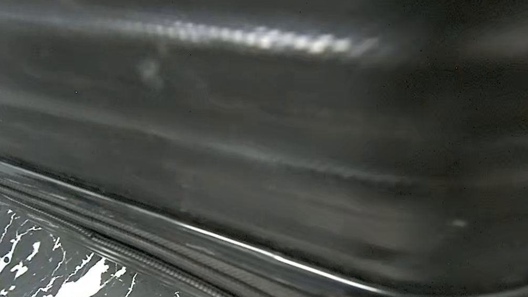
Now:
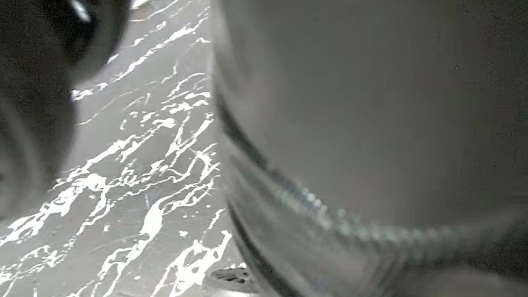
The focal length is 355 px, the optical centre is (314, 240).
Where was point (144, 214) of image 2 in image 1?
out of view
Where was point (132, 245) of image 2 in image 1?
out of view
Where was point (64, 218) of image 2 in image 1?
out of view
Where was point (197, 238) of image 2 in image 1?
out of view
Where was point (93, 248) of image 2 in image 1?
out of view
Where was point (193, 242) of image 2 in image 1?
out of view
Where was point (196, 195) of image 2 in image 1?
out of view
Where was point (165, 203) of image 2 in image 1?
out of view
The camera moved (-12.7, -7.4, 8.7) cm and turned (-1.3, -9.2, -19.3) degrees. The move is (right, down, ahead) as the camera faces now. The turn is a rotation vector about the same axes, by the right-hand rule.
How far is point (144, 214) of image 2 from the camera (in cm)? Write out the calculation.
Match in image 1: out of view, so can't triangulate
Depth by eye ≈ 26.5 cm
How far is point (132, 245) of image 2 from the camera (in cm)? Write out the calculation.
Match in image 1: out of view, so can't triangulate
Depth by eye ≈ 25.4 cm
